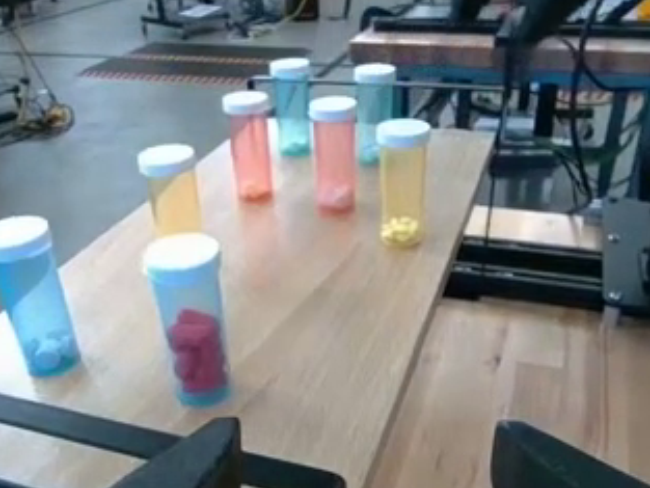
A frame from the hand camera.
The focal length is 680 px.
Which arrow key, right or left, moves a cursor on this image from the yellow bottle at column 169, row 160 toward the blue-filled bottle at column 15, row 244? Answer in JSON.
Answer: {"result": "left"}
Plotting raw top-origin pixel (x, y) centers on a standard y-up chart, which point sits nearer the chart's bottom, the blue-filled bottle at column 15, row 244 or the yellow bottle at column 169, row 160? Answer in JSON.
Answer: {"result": "the yellow bottle"}
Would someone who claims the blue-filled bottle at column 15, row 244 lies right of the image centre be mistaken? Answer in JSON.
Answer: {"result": "yes"}
